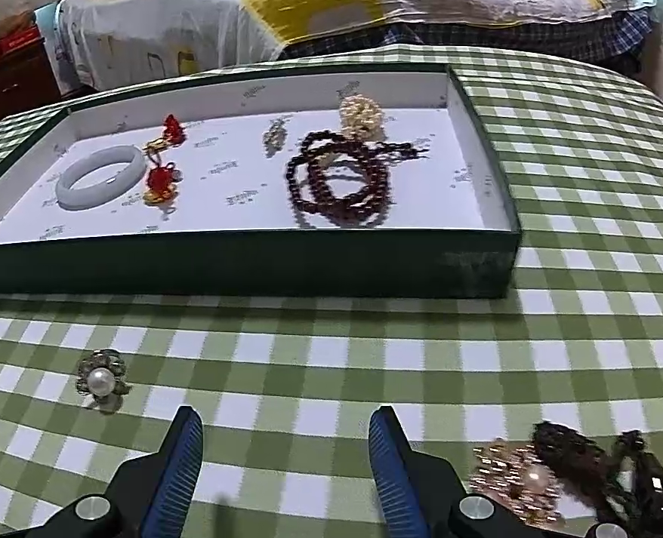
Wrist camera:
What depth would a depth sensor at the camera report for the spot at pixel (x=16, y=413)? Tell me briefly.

In camera coordinates, the spot at pixel (x=16, y=413) has a depth of 15.6 cm.

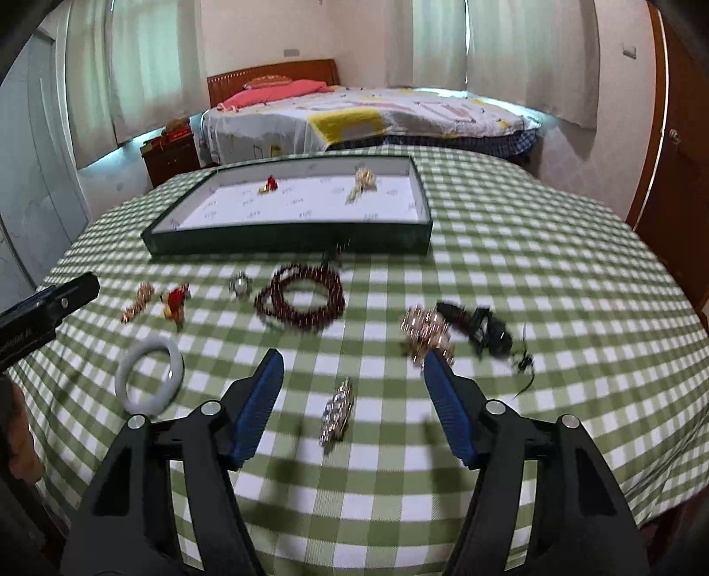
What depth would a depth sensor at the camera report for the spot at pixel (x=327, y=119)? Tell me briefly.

In camera coordinates, the spot at pixel (x=327, y=119) has a depth of 59.1 cm.

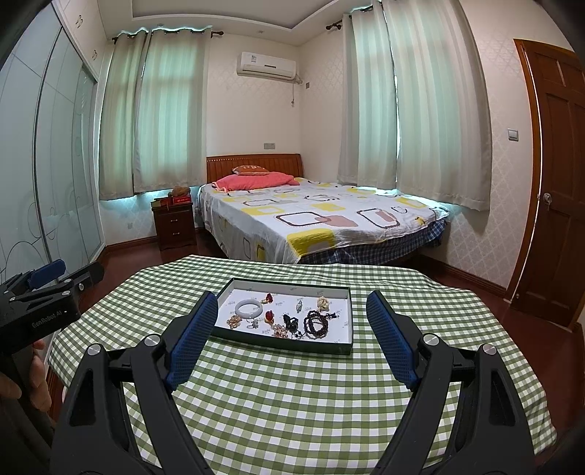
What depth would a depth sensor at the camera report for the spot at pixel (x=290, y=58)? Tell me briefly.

In camera coordinates, the spot at pixel (x=290, y=58) has a depth of 262.9 cm.

